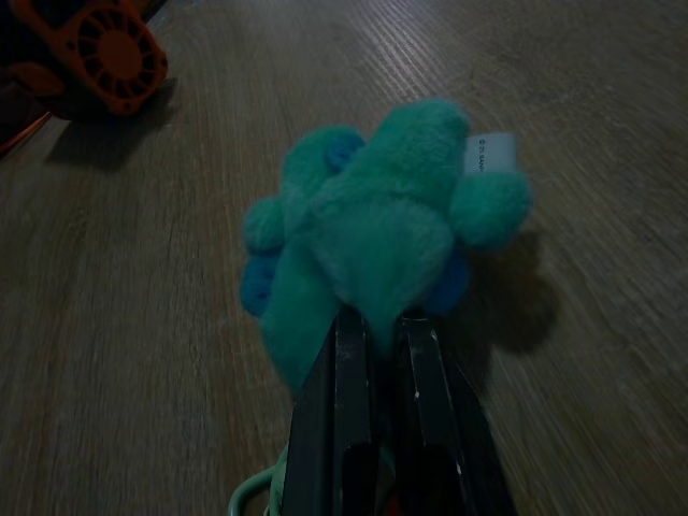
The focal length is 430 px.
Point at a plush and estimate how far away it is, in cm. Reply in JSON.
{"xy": [369, 228], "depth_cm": 9.9}
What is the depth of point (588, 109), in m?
0.181
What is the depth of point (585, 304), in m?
0.137
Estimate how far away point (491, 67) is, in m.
0.216
